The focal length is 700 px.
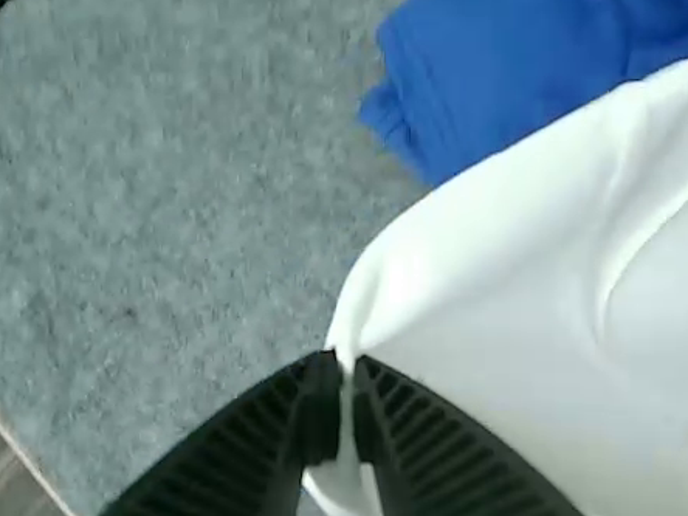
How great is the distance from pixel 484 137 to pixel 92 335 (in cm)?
19.1

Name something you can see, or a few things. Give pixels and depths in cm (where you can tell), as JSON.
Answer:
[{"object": "white shirt", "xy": [665, 281]}, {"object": "blue shirt", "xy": [588, 17], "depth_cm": 25.9}]

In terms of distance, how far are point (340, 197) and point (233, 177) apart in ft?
0.165

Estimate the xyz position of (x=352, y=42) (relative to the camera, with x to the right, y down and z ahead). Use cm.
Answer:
(0.4, -9.5, 30.9)

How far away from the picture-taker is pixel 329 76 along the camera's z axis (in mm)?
309

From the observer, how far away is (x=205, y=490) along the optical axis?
0.094 meters

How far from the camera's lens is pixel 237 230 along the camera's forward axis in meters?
0.309

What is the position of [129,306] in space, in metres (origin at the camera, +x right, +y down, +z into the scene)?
(-0.095, 0.021, 0.316)

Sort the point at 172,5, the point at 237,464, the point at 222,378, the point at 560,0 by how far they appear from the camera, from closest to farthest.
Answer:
the point at 237,464
the point at 560,0
the point at 222,378
the point at 172,5

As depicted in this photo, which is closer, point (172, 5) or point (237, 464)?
point (237, 464)

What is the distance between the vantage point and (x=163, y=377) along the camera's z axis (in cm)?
30.7

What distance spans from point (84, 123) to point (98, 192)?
0.118ft

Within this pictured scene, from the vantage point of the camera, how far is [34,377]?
321 mm

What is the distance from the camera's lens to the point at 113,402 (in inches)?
12.22

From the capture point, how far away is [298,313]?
0.974 feet

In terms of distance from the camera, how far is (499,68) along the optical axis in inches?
10.28
